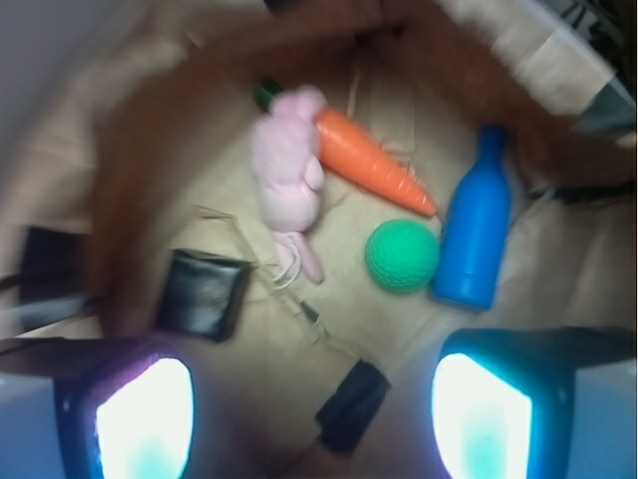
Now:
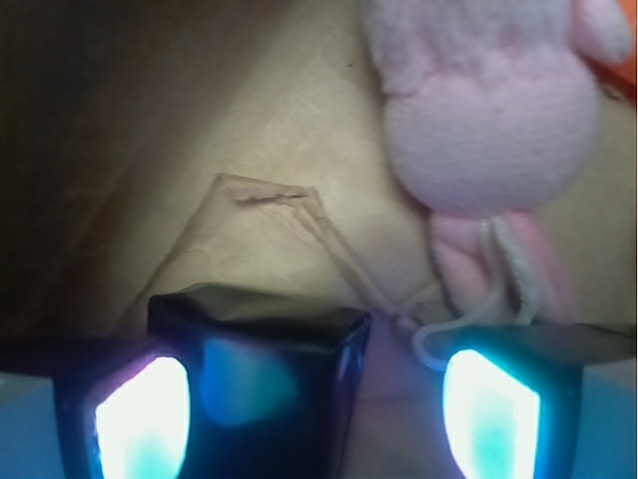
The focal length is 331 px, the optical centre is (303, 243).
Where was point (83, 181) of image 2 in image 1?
[139, 201]
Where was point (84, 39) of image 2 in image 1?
[150, 151]
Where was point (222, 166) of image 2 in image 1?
[197, 201]
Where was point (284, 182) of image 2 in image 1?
[222, 211]
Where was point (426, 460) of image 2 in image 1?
[266, 329]
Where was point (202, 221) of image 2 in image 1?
[186, 222]
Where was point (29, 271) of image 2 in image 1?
[112, 235]
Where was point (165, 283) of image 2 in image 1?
[167, 247]
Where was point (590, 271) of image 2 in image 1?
[341, 260]
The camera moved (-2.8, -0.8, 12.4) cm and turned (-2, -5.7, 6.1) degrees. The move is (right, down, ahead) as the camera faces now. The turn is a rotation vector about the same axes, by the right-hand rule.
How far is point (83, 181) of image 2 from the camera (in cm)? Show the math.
In image 1: (139, 201)
Lens distortion: too large to triangulate
Depth by eye ≈ 7.6 cm
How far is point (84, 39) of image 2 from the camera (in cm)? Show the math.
In image 1: (150, 151)
Lens distortion: too large to triangulate
Depth by eye ≈ 6.2 cm
